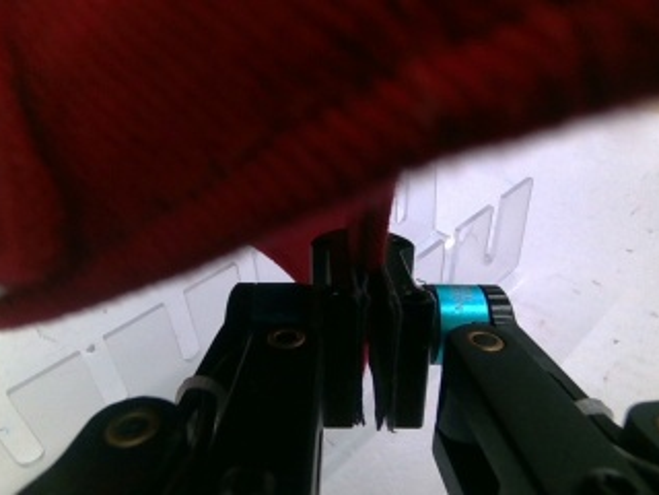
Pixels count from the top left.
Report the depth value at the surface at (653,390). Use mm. Approx. 213 millimeters.
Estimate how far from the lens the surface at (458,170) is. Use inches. Approx. 15.6 inches.
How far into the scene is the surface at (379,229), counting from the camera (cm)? Approx. 9.6 centimeters.
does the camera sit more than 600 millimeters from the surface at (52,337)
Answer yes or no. No.
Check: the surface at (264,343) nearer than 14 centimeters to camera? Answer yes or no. Yes.
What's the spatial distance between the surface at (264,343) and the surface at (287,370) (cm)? Approx. 0.7 centimeters.
